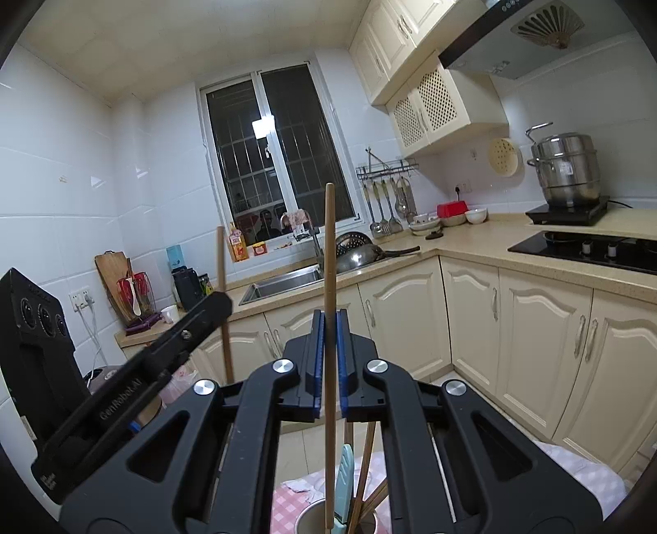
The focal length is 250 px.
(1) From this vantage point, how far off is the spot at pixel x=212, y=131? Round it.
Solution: approximately 60 in
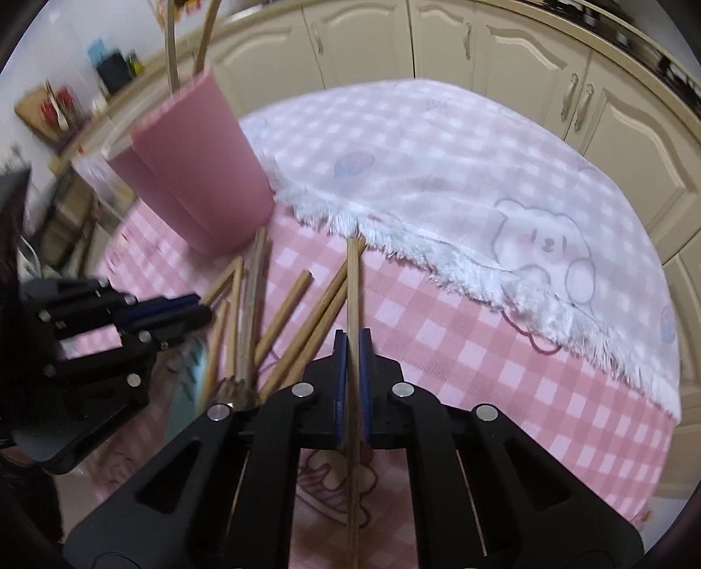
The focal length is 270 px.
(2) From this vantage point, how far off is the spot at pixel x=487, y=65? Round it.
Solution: approximately 23 in
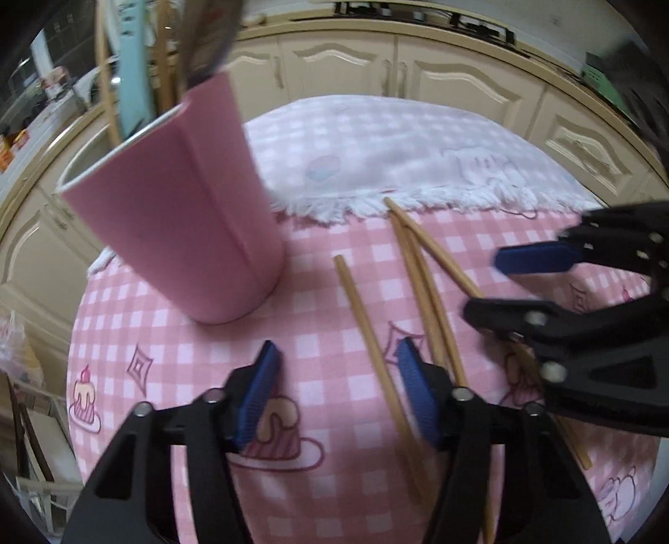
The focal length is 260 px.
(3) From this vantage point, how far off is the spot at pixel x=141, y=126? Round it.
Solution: approximately 3 in
